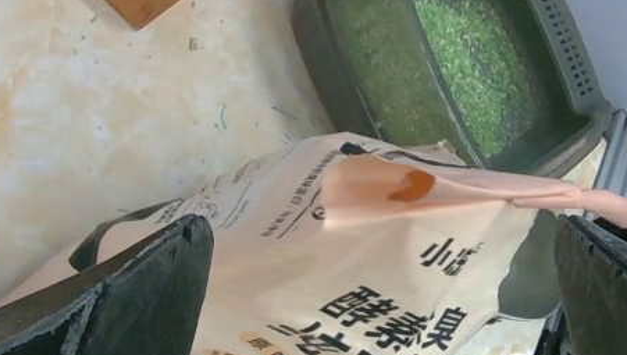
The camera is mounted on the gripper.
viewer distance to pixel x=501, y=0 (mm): 654
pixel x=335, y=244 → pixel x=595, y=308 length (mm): 98
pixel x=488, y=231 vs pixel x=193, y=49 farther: pixel x=193, y=49
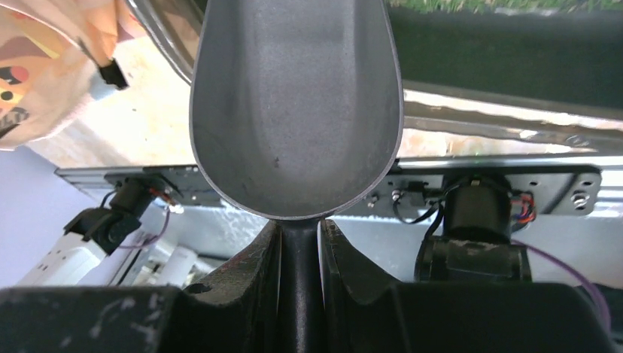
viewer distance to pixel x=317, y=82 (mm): 148
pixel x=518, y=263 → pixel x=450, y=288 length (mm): 263
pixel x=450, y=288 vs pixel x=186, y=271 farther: pixel x=186, y=271
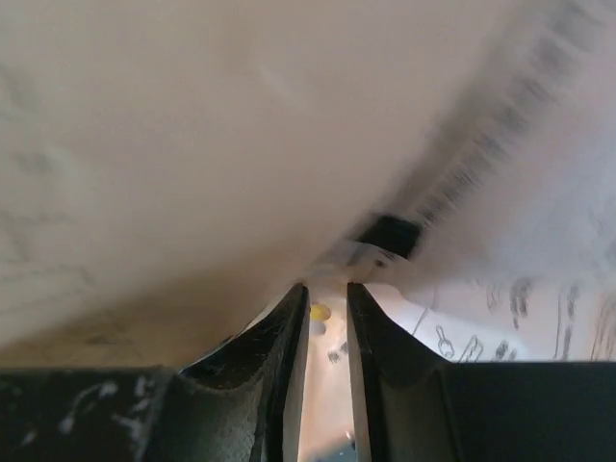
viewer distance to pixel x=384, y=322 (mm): 100
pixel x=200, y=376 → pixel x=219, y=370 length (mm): 4
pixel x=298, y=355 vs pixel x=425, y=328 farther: pixel x=425, y=328
